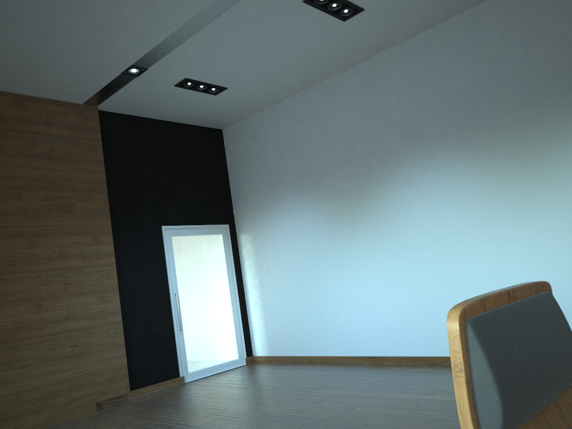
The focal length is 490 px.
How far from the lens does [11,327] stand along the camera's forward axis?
5199 millimetres

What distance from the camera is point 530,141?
189 inches

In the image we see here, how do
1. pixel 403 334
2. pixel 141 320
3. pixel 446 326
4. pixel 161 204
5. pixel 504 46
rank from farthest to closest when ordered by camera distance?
pixel 161 204 > pixel 141 320 > pixel 403 334 > pixel 446 326 > pixel 504 46

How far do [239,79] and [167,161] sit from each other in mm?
1715

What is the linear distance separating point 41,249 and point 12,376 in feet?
4.52

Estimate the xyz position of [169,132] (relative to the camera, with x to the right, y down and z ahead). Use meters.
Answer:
(-1.69, -1.52, 7.19)

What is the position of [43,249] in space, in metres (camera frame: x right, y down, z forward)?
(-2.73, 0.14, 5.56)

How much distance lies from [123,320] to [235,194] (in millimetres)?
2643

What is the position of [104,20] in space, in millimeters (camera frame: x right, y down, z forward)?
(-1625, -1945, 4436)

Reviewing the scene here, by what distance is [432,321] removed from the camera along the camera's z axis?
5581mm

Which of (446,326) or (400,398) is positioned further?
(446,326)

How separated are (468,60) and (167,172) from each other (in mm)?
4163

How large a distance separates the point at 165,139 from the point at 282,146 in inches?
66.3

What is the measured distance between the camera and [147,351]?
251 inches

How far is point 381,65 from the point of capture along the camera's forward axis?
5.91 metres

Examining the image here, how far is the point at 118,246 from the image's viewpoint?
6331mm

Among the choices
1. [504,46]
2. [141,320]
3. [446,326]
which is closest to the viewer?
[504,46]

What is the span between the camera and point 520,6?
4826mm

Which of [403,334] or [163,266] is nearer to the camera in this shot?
[403,334]

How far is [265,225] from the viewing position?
7362mm

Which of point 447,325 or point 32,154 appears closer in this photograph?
point 447,325

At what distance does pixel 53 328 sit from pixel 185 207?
2.48 m

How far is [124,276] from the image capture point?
20.7 ft
